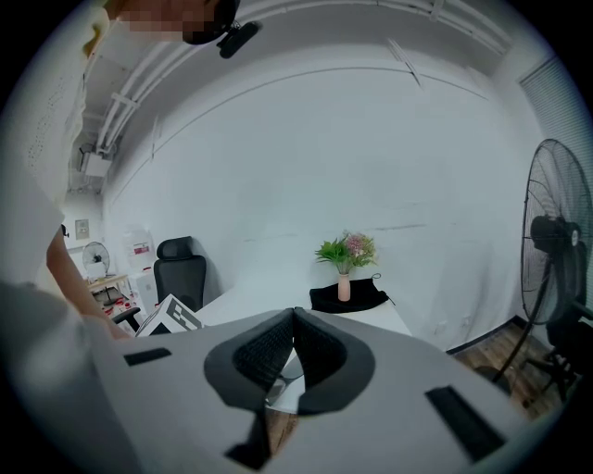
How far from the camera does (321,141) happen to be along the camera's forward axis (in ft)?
2.102

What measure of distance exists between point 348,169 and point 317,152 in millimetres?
186

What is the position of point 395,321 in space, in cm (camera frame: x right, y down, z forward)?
(34.5, 29.0, 38.7)

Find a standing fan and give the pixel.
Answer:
[556, 249]

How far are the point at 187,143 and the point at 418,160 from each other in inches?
62.76

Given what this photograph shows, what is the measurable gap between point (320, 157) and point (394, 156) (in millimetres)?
387

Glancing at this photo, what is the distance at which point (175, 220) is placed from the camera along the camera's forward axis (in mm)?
935

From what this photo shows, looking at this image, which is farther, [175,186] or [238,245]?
[175,186]

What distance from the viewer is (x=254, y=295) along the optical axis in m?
0.727

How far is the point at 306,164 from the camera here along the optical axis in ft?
2.211

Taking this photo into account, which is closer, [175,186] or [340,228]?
[340,228]

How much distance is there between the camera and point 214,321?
19.81 inches

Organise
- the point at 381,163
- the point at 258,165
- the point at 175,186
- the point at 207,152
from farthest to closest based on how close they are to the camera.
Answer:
the point at 175,186
the point at 207,152
the point at 258,165
the point at 381,163

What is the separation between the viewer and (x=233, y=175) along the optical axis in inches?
30.28

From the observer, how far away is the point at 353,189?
25.22 inches

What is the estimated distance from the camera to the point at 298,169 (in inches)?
26.97

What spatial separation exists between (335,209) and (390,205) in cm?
27.8

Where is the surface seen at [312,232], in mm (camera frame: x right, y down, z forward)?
(83, -30, 710)
